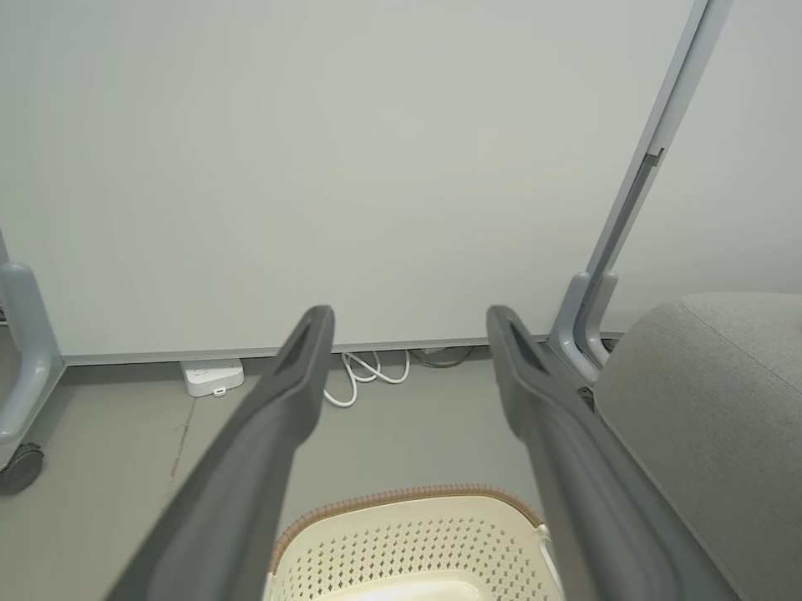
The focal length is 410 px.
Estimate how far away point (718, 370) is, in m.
0.49
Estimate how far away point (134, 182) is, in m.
0.53
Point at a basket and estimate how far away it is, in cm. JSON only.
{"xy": [437, 541], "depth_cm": 48.8}
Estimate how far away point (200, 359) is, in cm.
69.5
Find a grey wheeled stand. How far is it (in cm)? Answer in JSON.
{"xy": [7, 464], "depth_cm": 48.1}
